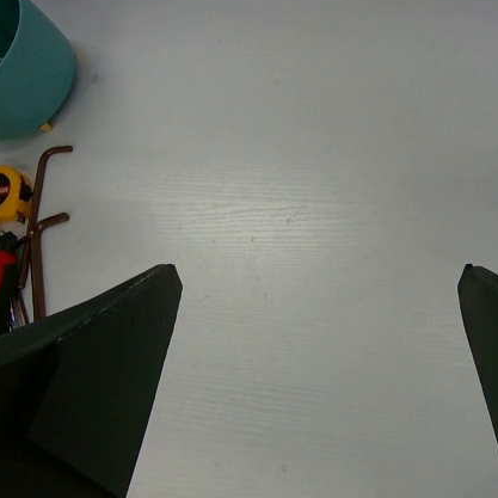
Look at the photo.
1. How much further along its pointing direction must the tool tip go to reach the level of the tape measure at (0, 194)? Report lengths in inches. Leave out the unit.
8.9
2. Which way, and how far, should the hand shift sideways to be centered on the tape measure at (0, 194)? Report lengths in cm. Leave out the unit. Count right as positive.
-30.9
